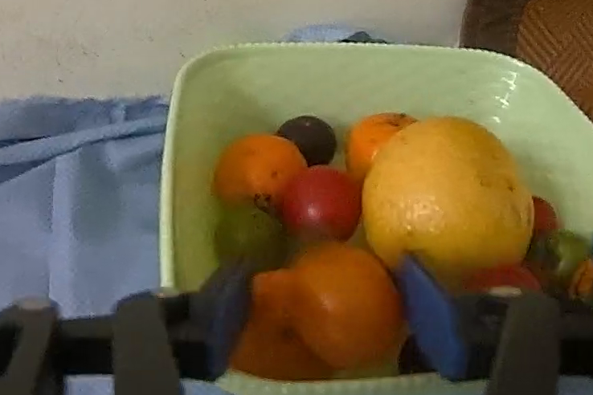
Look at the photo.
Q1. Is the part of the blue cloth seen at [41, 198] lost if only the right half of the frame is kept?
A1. Yes

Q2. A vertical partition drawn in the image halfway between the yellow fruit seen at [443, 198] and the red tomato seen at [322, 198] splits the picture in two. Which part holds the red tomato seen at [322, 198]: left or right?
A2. Left

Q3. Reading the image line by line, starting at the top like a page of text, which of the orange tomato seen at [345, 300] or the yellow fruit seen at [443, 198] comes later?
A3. The orange tomato

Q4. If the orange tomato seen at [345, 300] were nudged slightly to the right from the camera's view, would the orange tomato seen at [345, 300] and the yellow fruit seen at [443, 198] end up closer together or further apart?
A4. Closer together

